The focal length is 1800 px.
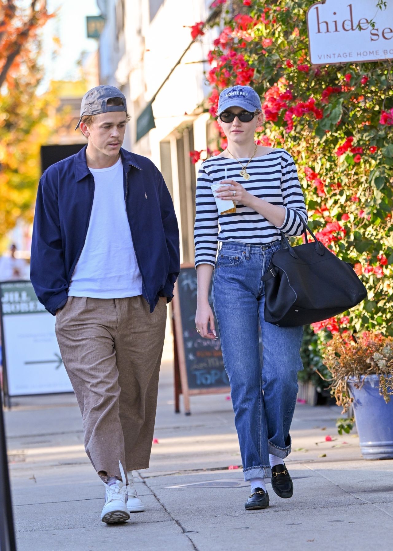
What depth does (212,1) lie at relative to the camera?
911 inches

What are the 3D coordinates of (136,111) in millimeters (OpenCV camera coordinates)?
(-1371, -3772, 41375)

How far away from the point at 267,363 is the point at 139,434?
3.21 ft

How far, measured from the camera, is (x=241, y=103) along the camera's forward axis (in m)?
8.19

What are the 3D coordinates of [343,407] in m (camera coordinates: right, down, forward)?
(0.91, 0.81, 11.13)

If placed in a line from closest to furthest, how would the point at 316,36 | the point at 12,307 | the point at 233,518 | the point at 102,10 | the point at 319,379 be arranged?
the point at 233,518 → the point at 316,36 → the point at 319,379 → the point at 12,307 → the point at 102,10

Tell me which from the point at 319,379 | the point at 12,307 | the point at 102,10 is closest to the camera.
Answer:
the point at 319,379

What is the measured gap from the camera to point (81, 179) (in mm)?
8336

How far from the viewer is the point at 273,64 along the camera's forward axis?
11.8 meters

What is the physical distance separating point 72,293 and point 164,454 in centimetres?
480

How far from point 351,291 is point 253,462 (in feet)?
2.90

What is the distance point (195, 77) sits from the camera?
87.4 ft

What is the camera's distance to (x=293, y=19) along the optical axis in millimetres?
11906

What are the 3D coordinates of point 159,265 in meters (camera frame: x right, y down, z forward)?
(-0.17, -0.05, 8.35)

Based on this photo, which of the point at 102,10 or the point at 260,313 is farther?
the point at 102,10

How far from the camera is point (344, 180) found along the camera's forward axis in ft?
37.2

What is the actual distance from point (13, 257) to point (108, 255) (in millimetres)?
26740

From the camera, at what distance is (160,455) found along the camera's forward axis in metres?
12.8

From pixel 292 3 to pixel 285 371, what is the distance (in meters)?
4.25

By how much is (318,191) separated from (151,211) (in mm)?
3367

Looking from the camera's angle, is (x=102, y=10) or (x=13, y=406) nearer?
(x=13, y=406)

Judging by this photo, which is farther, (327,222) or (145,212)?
(327,222)

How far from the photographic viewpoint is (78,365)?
26.9ft
